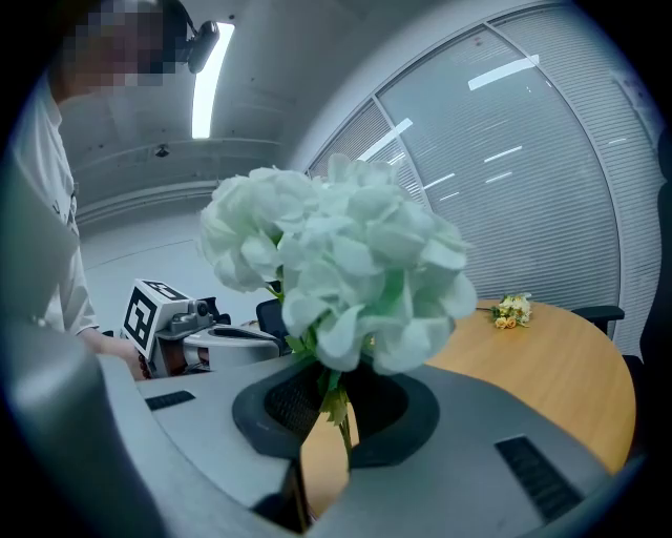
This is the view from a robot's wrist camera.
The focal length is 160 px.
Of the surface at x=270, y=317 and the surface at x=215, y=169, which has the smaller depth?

surface at x=270, y=317

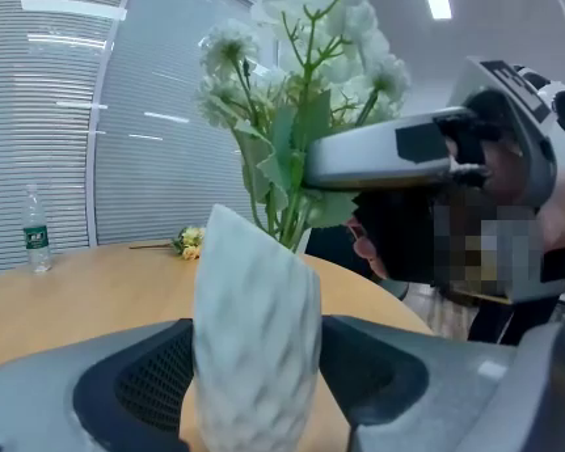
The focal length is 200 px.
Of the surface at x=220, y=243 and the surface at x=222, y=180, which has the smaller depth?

surface at x=220, y=243

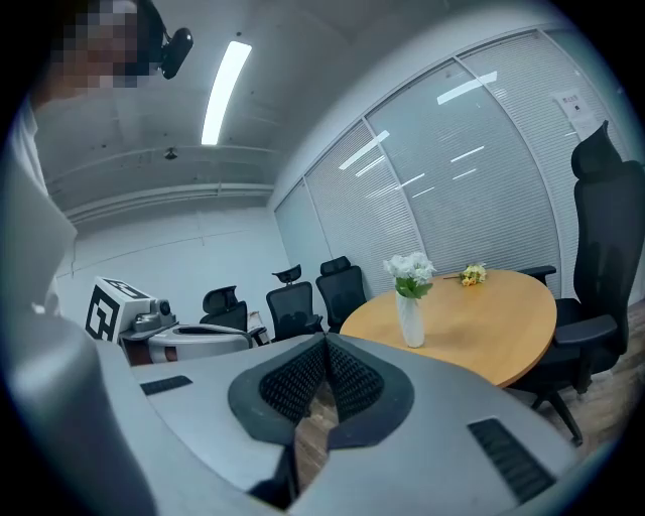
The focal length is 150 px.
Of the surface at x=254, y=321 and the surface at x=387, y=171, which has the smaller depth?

surface at x=387, y=171

